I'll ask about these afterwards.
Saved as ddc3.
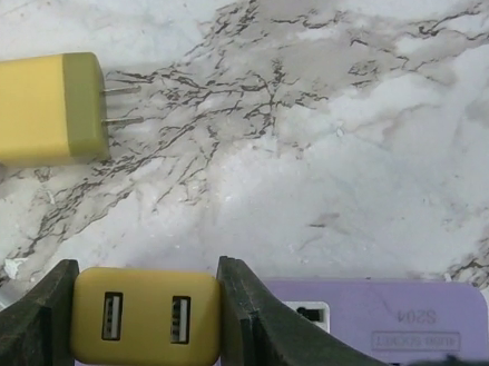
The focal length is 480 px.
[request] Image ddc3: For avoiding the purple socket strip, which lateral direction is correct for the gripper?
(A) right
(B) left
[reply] (B) left
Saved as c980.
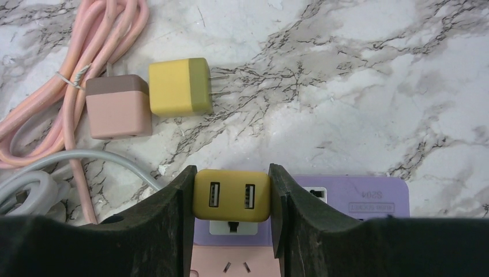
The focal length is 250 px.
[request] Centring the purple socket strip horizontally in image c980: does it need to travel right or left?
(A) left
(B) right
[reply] (A) left
